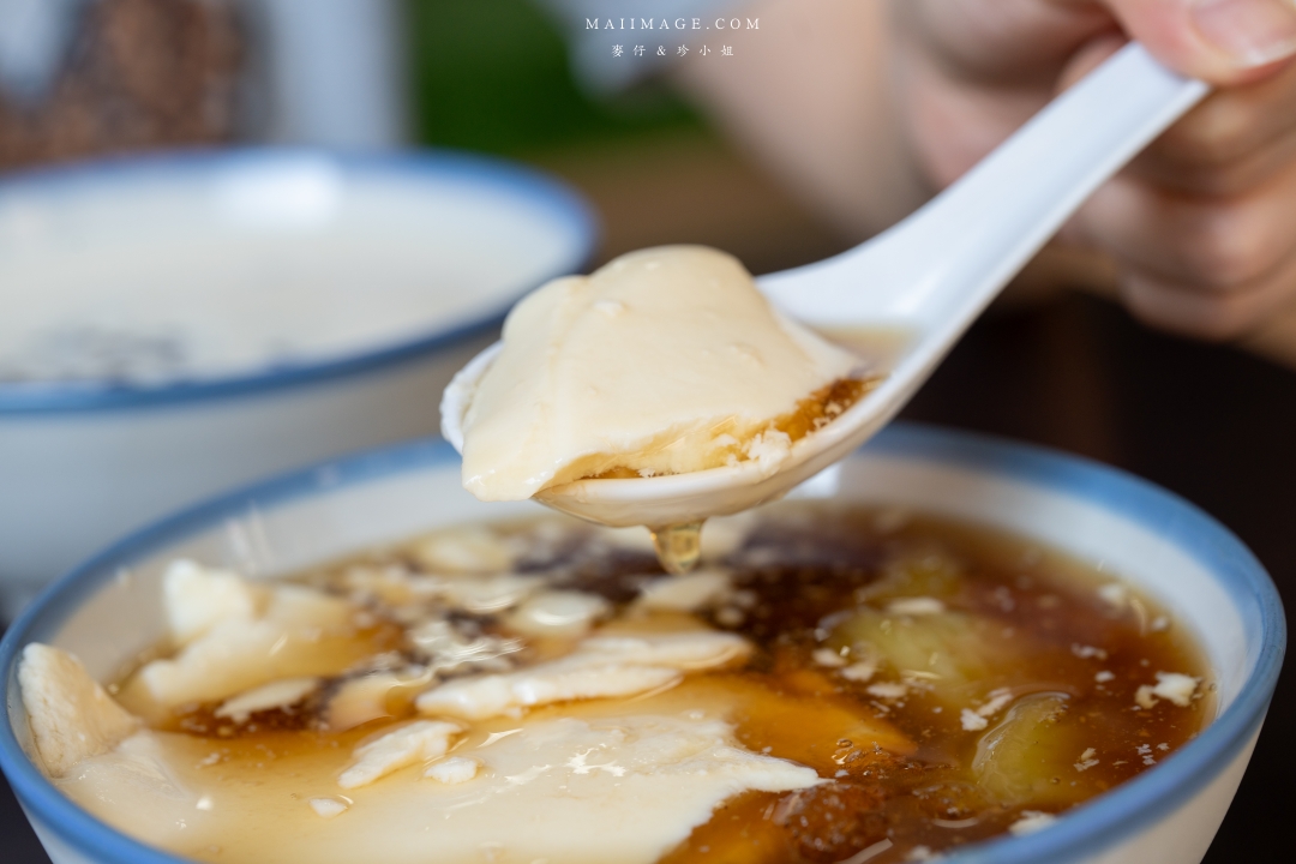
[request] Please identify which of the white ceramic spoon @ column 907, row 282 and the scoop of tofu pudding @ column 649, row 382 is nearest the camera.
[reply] the scoop of tofu pudding
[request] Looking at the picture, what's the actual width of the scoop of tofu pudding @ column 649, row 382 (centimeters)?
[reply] 3.8 centimeters
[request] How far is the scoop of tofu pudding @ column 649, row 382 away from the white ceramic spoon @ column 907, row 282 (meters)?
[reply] 0.053 meters
